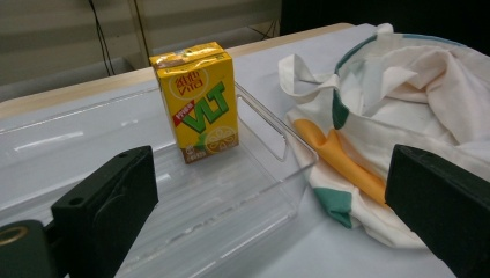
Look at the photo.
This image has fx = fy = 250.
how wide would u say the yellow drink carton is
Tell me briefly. Approximately 2.5 in.
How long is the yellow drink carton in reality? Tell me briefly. 4.4 in.
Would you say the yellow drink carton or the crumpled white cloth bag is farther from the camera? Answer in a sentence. The crumpled white cloth bag is the more distant one.
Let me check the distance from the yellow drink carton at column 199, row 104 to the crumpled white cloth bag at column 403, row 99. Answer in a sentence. It comes to 12.8 in.
